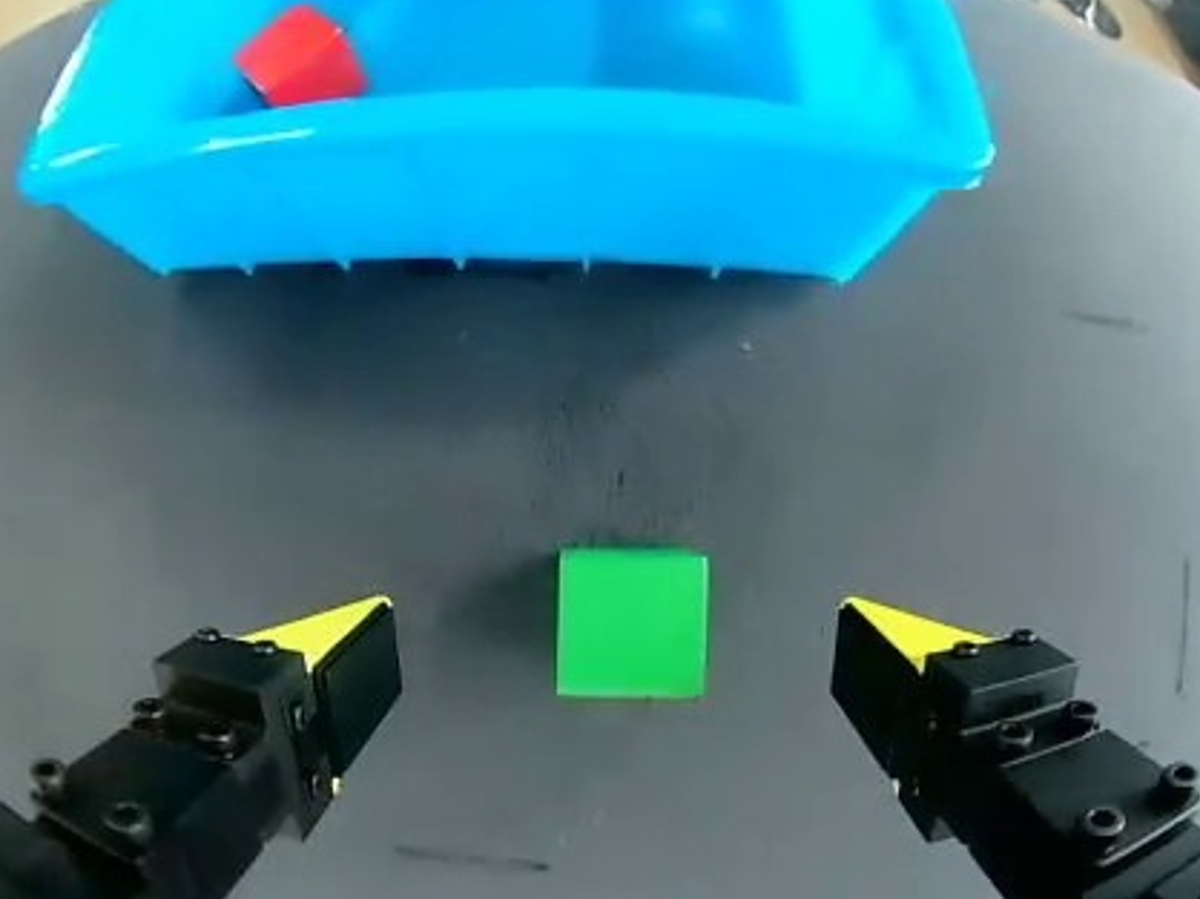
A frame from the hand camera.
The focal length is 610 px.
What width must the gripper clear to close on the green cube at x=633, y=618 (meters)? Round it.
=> 0.03
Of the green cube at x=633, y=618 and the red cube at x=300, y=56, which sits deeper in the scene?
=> red cube
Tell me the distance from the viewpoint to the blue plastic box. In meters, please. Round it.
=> 0.12
